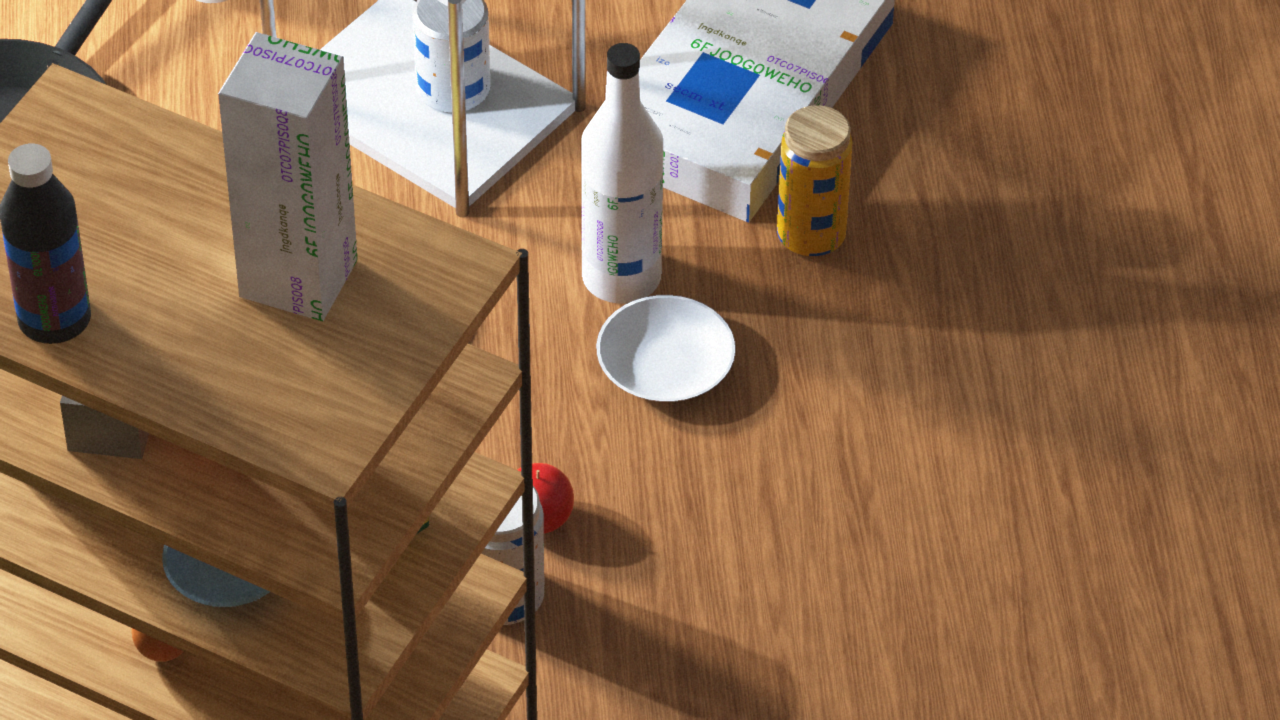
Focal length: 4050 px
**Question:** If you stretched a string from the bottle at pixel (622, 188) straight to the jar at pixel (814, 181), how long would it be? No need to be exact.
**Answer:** 0.2 m

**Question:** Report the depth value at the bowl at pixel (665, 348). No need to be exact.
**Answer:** 3.8 m

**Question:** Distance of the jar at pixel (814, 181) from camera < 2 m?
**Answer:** Nope

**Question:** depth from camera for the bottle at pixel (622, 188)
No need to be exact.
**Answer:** 3.8 m

